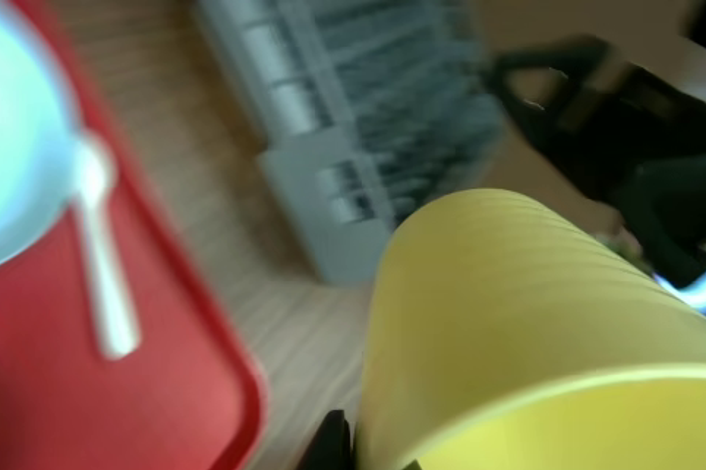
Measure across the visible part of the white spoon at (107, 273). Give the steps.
True size ≈ 15.6 cm
Edge pixels: (86, 132), (120, 358)
Size in the image = sqrt((120 - 86)^2 + (358 - 132)^2) = 229 px
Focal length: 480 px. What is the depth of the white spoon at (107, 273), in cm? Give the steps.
Distance from the camera = focal length * true size / size in the image = 480 * 15.6 / 229 = 32.7 cm
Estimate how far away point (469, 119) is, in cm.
77.9
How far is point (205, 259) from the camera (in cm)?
39.8
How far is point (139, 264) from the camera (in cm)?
34.7
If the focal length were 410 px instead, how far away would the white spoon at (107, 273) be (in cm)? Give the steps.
Distance from the camera = focal length * true size / size in the image = 410 * 15.6 / 229 = 27.9 cm
